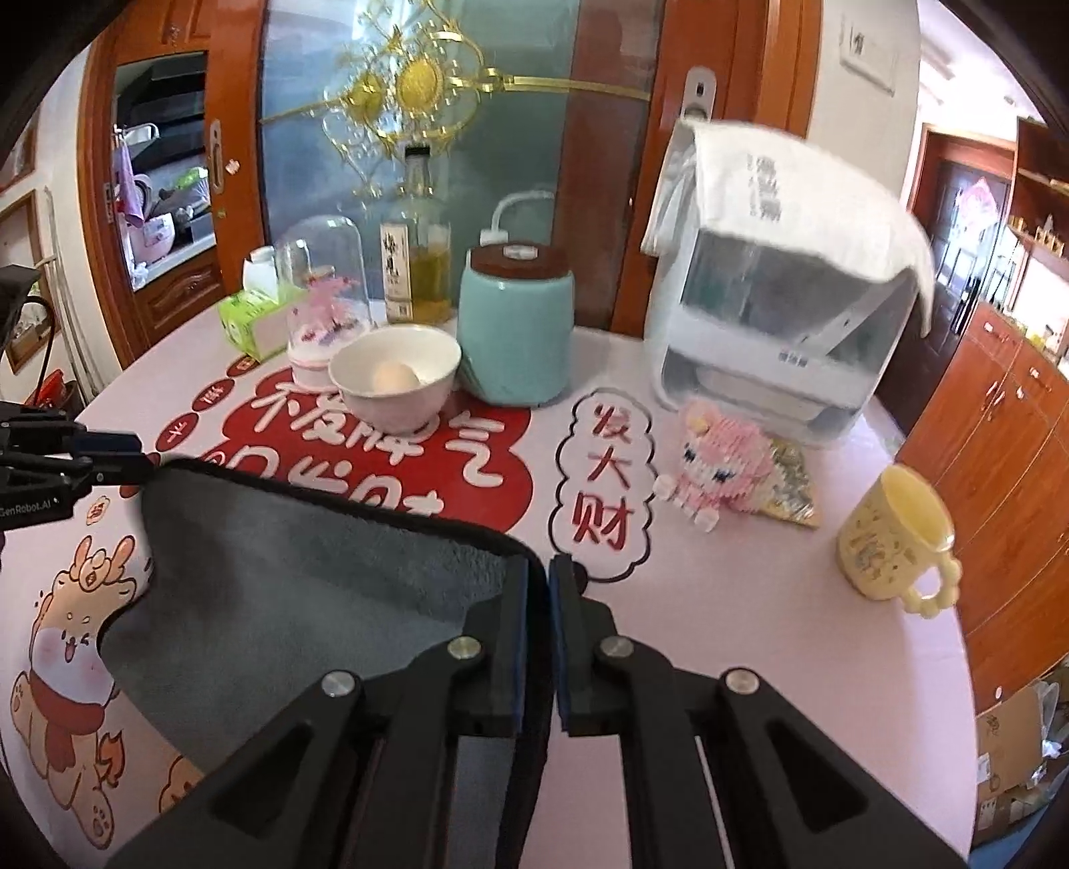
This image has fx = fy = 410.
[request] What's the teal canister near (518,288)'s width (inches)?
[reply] 4.0
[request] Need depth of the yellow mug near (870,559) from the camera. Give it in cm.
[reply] 23.8
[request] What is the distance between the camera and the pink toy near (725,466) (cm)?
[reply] 26.9
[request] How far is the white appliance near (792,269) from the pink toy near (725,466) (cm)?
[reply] 19.2
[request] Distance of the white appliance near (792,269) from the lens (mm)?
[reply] 276
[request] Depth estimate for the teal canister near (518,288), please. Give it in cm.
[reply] 30.4
